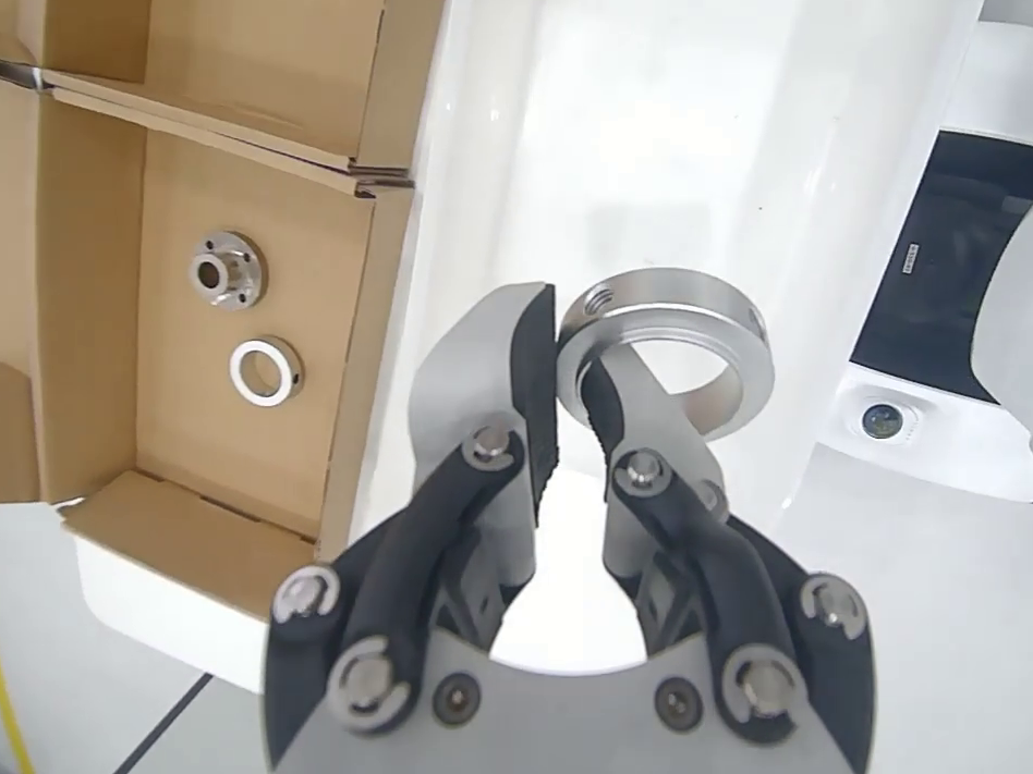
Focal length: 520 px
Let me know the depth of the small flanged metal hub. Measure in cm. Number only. 34.5
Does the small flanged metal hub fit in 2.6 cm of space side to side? No
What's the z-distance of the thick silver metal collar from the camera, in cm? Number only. 11.7
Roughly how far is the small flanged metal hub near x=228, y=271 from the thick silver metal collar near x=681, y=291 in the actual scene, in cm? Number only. 34.2
